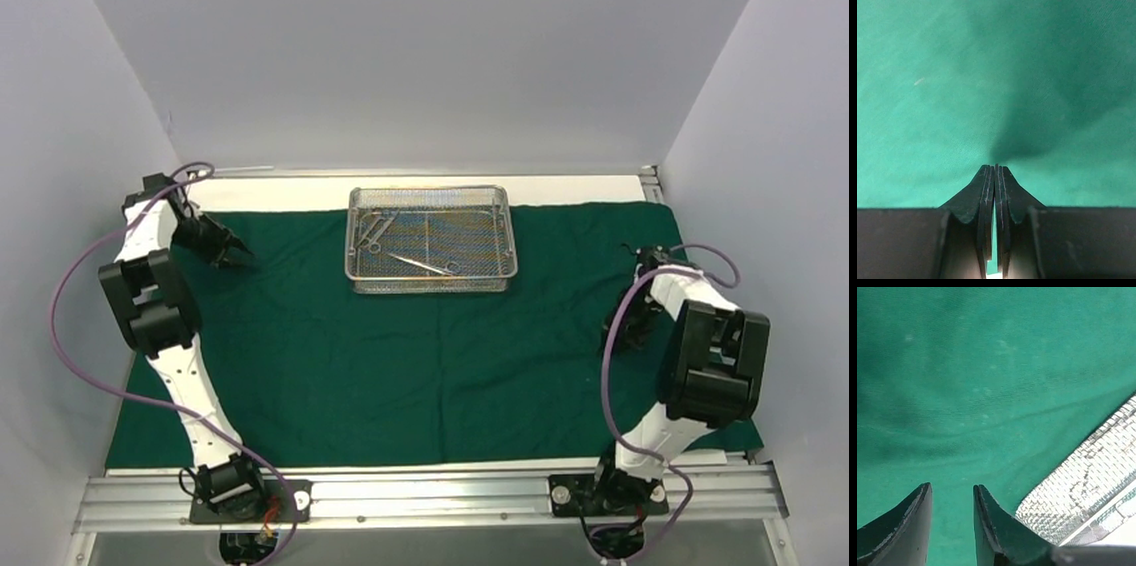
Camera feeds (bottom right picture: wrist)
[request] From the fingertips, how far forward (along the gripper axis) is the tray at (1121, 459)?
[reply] 11.1 centimeters.
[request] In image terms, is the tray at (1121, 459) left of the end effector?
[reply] No.
